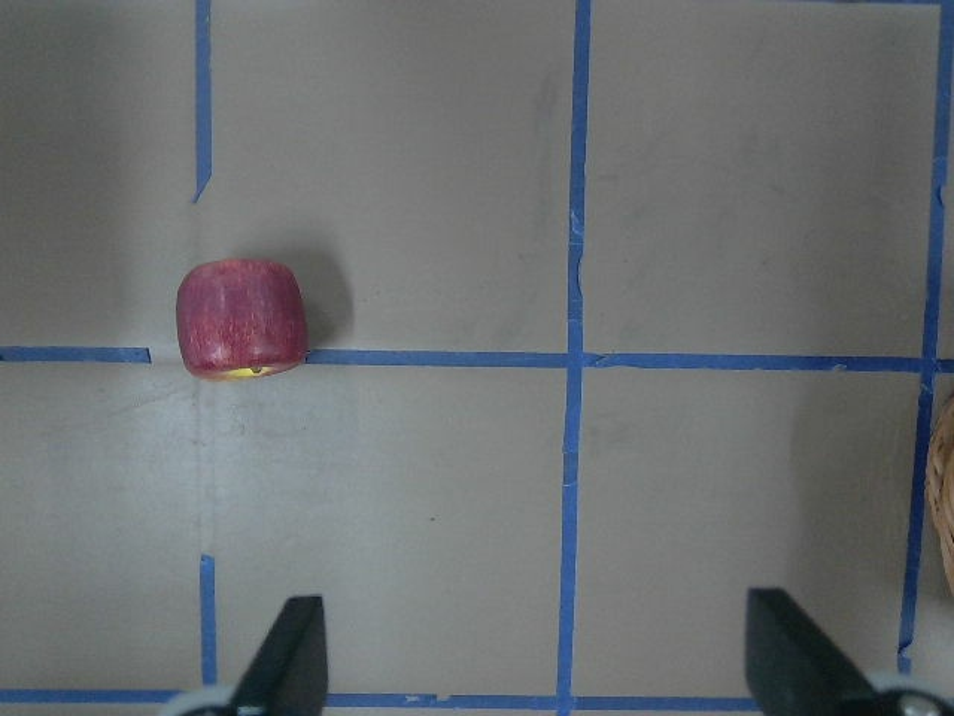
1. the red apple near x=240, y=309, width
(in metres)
0.071 m.
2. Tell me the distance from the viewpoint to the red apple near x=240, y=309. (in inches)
15.9 in.
